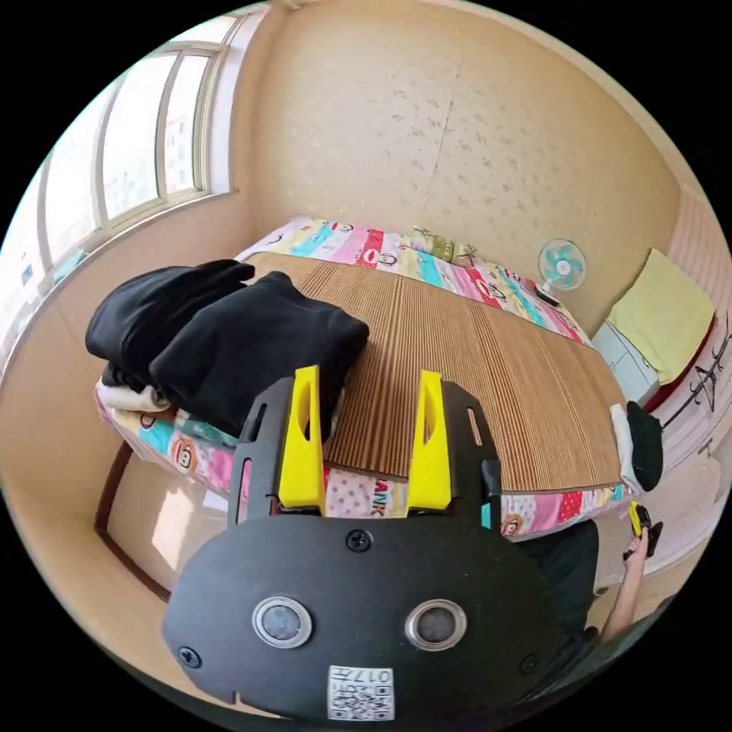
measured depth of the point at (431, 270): 1.3 m
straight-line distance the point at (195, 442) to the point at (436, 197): 2.0 m
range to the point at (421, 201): 1.4 m
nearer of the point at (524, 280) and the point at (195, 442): the point at (195, 442)
